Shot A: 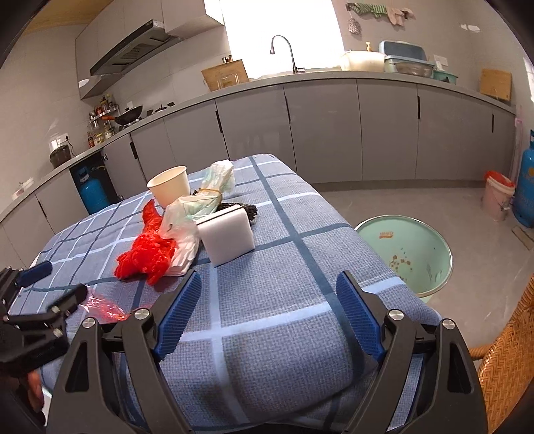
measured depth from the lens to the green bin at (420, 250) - 37 centimeters
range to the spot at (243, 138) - 122 centimeters
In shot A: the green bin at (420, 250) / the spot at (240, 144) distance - 115 centimeters
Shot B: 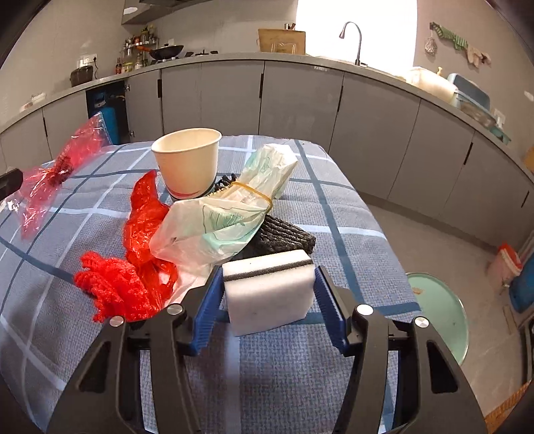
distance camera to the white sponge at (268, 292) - 11 centimeters
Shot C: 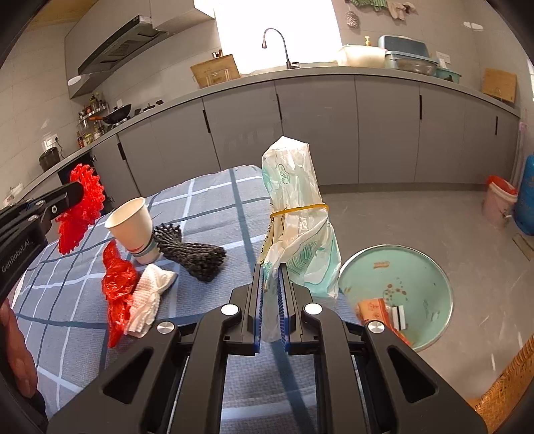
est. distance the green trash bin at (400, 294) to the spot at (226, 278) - 39 centimeters
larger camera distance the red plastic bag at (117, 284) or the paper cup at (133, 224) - the paper cup
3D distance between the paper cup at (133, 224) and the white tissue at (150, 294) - 10 centimeters
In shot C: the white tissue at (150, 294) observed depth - 20 centimeters
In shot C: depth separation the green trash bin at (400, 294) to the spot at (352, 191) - 84 centimeters
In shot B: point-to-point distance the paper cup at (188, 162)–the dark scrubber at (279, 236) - 11 centimeters
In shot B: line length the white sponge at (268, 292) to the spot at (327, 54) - 167 centimeters
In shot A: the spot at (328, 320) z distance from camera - 15 centimeters
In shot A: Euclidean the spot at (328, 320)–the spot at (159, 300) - 13 centimeters
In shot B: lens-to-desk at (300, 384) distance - 10 centimeters
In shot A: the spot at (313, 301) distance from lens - 17 centimeters
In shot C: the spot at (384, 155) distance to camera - 103 centimeters
